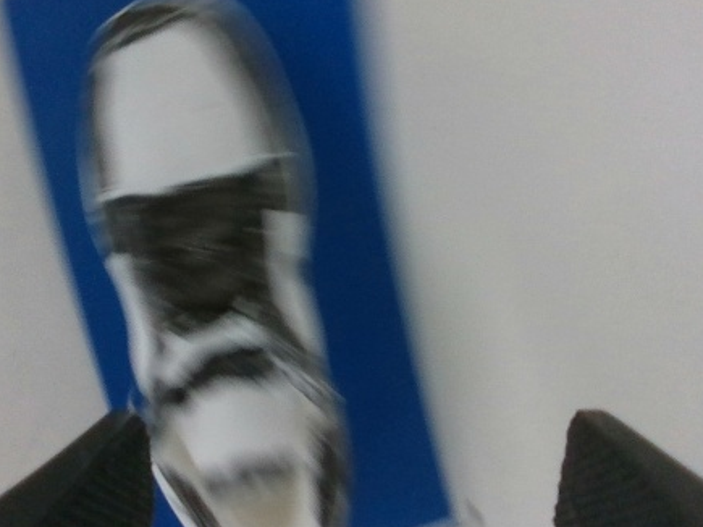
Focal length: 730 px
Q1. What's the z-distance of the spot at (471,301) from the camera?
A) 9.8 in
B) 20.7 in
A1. A) 9.8 in

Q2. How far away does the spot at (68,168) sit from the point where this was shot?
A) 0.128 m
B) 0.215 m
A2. B) 0.215 m

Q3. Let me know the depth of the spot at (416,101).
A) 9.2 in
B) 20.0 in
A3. A) 9.2 in

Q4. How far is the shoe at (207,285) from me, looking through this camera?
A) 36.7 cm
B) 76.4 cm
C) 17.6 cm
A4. C) 17.6 cm

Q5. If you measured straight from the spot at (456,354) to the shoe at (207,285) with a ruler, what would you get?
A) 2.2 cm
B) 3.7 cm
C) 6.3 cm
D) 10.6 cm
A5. D) 10.6 cm

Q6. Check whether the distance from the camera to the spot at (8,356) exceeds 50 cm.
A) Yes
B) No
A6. B) No

